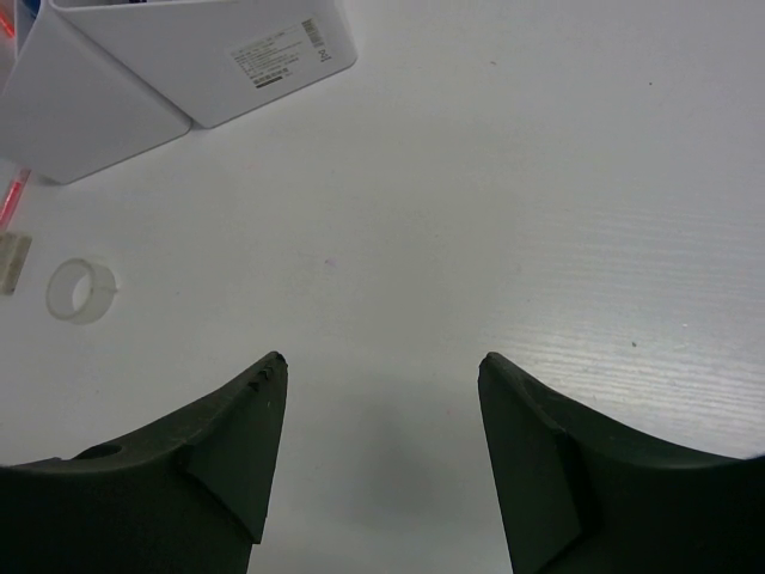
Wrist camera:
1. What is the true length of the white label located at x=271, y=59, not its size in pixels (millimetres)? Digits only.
63
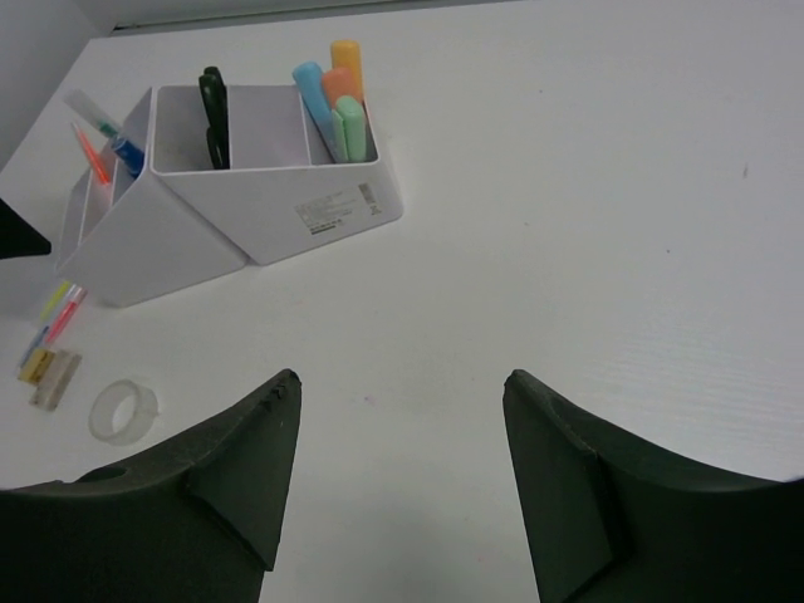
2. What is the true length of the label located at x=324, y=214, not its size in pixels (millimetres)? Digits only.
61
